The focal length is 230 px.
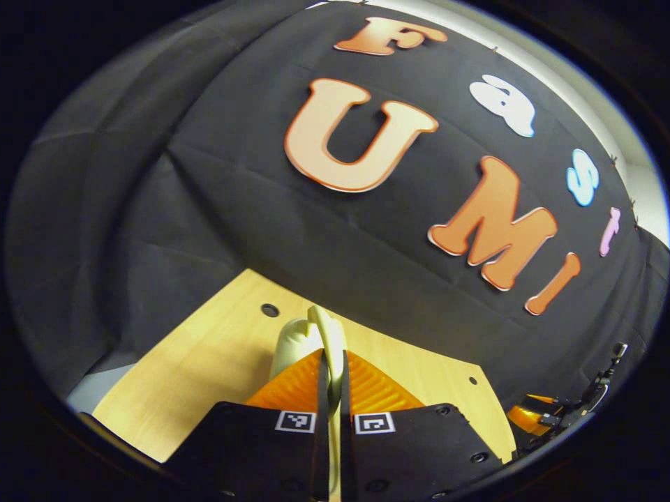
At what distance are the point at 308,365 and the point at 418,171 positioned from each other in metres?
0.531

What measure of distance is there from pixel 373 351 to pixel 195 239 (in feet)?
2.364

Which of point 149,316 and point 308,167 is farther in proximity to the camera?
point 149,316

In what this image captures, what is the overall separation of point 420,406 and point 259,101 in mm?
692

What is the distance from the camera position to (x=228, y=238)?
2.174 feet

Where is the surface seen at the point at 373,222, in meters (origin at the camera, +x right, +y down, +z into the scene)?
(0.101, -0.084, 0.570)

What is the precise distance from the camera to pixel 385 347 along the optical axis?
689 mm

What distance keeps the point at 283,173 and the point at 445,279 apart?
0.574 metres

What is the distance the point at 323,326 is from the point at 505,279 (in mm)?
720

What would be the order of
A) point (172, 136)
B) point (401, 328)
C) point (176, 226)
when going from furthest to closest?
point (401, 328)
point (176, 226)
point (172, 136)

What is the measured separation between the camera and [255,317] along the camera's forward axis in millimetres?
555

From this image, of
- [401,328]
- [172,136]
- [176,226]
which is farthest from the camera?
[401,328]

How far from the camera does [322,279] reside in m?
0.691

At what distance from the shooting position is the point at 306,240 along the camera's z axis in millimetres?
633

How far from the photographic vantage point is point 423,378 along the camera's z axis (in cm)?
59.3

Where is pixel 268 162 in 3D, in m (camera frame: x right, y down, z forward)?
(-0.175, -0.267, 0.529)

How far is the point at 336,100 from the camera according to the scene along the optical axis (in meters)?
0.438

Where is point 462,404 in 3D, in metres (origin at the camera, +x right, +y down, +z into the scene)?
(0.450, 0.609, 0.508)

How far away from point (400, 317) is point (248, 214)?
2.003 feet

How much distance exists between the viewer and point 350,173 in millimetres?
514

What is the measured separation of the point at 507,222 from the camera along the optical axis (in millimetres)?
503

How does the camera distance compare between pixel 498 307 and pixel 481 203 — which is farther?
pixel 498 307

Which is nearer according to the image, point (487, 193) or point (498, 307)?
point (487, 193)
